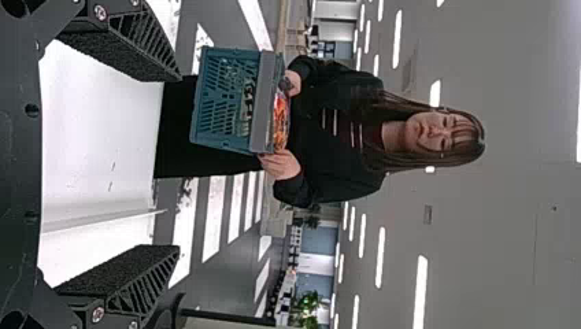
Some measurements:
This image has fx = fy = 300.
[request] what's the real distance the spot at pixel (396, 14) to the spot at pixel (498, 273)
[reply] 6.43 m
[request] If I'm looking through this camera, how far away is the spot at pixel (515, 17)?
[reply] 2.57 m
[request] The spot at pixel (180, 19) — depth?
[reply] 2.25 m
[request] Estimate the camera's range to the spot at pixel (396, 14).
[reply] 7.01 m
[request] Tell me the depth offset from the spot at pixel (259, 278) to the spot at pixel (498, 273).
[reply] -4.61 m
